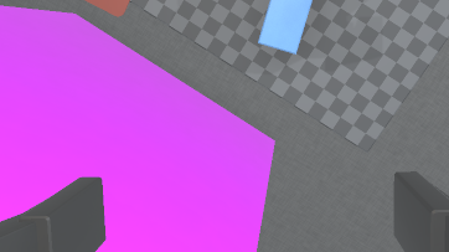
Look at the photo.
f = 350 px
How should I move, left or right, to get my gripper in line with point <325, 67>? For point <325, 67>, it's right.
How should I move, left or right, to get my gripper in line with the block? For the block, it's right.
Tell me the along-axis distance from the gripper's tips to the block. Around 23.7 cm to go.
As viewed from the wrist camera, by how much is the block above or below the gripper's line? Roughly 9.6 cm up.
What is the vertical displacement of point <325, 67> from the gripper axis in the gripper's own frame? Nudge it 3.1 cm up.
